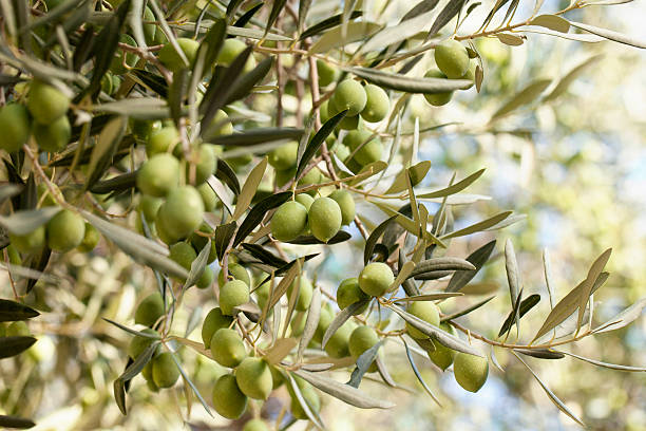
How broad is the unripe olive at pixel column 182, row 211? The physical width of the unripe olive at pixel column 182, row 211 comes out to 0.7in.
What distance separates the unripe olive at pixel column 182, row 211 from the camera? Along the camera's viewing axis, the unripe olive at pixel column 182, row 211 is 14.2in out.
